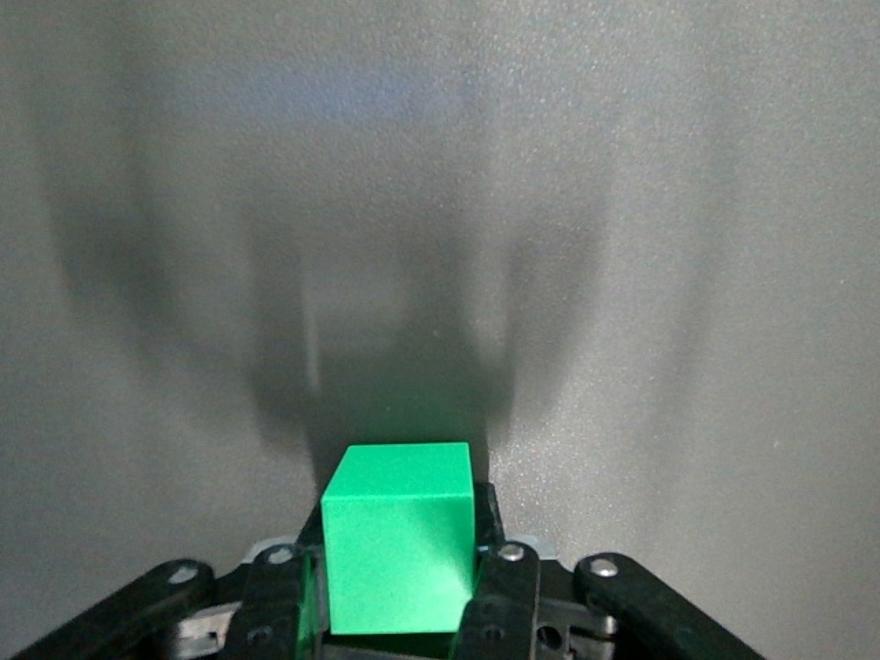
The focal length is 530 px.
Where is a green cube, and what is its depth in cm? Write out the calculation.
Location: (399, 501)
Edge pixels: (396, 445), (401, 632)
Apparent size = √((401 - 396)² + (632 - 445)²) = 187 px
Physical size ≈ 4.6 cm
Depth = focal length · physical size / apparent size = 530 · 4.6 / 187 = 13.0 cm
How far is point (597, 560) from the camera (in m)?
0.112
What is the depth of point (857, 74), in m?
0.124
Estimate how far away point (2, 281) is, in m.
0.144
